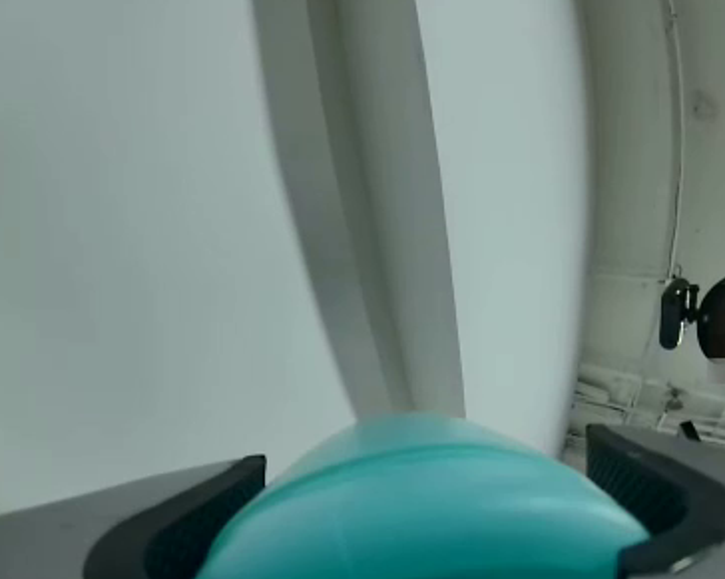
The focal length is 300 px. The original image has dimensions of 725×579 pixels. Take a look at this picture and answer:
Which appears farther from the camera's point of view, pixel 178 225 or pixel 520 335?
pixel 520 335

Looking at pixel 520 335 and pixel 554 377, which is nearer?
pixel 520 335

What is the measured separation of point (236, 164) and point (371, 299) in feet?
1.076

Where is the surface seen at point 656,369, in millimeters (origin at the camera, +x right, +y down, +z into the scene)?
(1977, 571, 1419)

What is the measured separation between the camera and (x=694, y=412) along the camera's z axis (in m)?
1.267

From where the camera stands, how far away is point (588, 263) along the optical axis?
142.8 centimetres

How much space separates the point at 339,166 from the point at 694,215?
205.7 centimetres

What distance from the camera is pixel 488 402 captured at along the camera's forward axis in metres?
0.647

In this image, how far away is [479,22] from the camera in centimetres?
39.3

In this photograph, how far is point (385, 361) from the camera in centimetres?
63.2

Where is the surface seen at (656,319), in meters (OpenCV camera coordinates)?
(1.828, 0.199, 1.336)

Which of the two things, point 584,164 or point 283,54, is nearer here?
point 283,54

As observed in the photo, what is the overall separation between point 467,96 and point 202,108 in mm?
377

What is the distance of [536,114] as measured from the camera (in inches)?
24.08

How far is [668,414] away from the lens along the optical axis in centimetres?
140.7

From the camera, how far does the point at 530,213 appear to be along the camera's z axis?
2.151 feet

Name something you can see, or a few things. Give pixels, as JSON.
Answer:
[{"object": "rounded teal bottle", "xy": [415, 578]}]

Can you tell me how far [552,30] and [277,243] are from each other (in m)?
1.061
